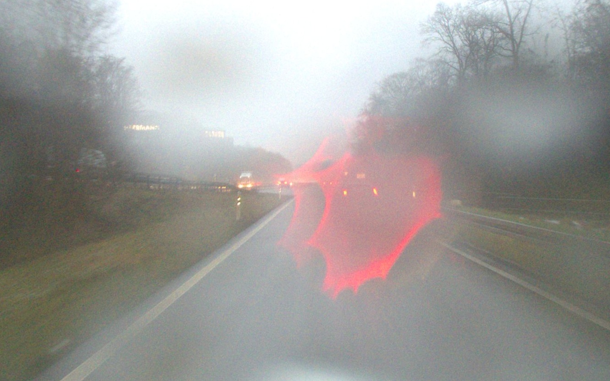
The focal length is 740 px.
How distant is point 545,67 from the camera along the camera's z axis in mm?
42119

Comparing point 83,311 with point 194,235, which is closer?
point 83,311

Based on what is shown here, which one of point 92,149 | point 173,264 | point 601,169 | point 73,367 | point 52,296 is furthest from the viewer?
point 601,169

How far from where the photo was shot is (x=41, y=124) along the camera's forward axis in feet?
56.8

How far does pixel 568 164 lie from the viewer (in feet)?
139

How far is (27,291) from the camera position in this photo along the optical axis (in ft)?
34.0

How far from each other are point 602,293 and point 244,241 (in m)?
10.6

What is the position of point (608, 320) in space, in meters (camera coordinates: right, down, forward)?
(3.41, 1.40, 8.18)

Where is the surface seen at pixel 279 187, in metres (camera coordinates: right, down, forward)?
(-1.91, -0.21, 57.26)

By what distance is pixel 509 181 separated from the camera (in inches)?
1525

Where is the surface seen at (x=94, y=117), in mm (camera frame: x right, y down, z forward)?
(-6346, -2097, 22779)

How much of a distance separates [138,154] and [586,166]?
959 inches

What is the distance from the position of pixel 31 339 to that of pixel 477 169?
38.1m

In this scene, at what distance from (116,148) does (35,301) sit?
15.8 m

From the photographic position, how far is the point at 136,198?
33.0 m

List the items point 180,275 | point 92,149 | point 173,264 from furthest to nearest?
point 92,149
point 173,264
point 180,275

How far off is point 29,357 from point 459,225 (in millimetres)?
16858

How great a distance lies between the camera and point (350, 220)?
27.4 meters

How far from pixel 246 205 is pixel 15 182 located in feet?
33.5

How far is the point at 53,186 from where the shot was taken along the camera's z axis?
2048 centimetres

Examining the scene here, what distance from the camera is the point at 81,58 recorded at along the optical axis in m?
22.3

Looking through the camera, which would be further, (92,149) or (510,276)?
(92,149)
